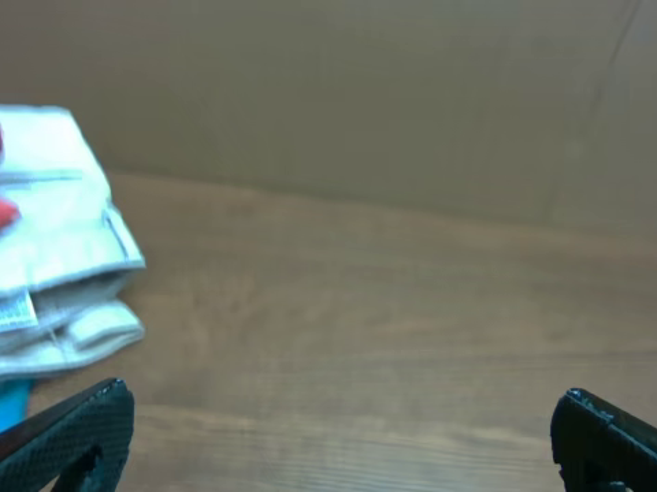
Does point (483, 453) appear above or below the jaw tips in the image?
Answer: Below.
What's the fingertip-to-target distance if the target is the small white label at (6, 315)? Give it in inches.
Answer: 10.7 inches.
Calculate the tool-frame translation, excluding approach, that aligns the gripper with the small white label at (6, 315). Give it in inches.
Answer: 8.2 inches to the left, 3.3 inches down.
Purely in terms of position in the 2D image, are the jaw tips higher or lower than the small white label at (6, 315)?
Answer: Lower.
